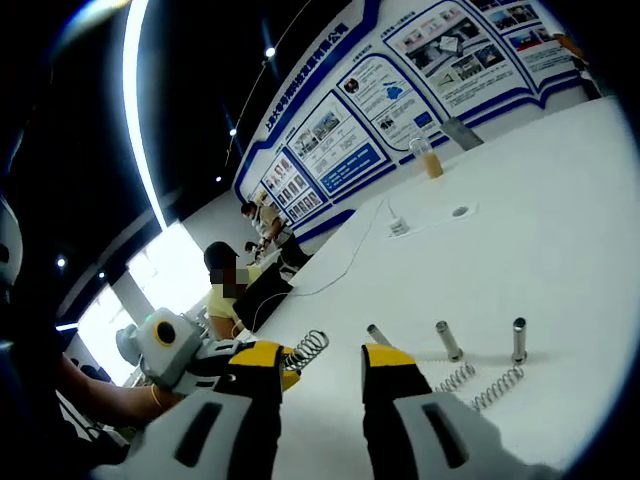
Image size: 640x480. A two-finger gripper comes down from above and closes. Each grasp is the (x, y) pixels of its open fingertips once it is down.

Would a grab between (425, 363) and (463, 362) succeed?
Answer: No

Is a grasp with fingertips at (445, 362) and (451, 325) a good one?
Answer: Yes

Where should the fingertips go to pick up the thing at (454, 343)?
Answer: [[437, 344], [462, 341]]

